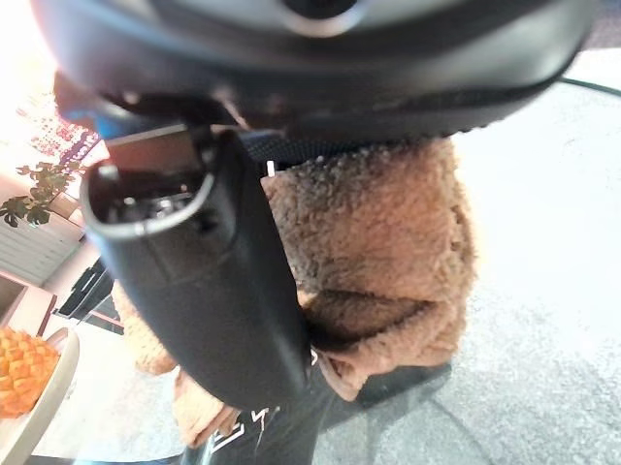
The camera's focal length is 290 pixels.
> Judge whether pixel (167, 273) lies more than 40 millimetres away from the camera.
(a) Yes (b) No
(a)
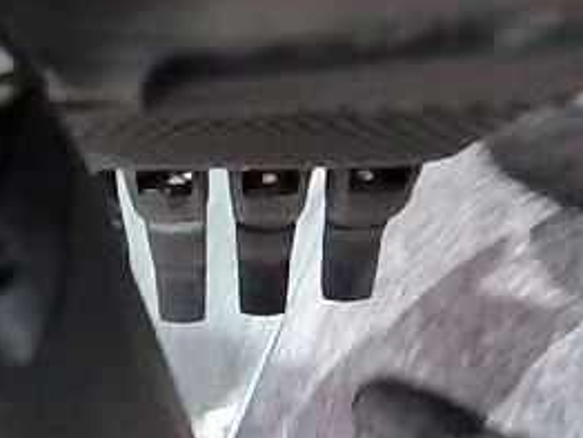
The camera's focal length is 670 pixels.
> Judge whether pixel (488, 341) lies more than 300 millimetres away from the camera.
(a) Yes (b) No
(a)
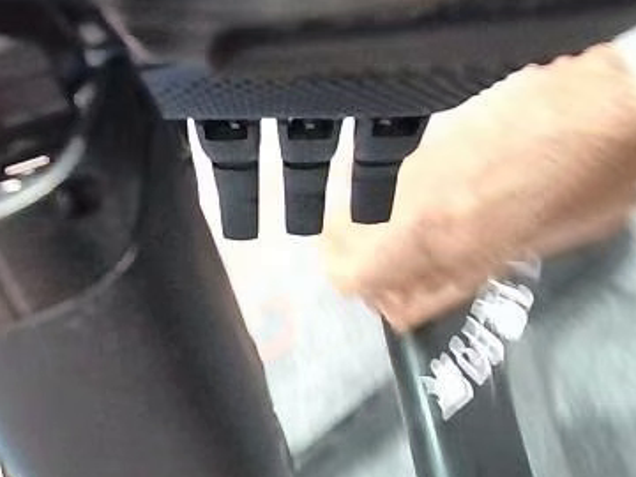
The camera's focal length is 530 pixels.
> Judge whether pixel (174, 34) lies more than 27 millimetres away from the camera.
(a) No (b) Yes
(b)
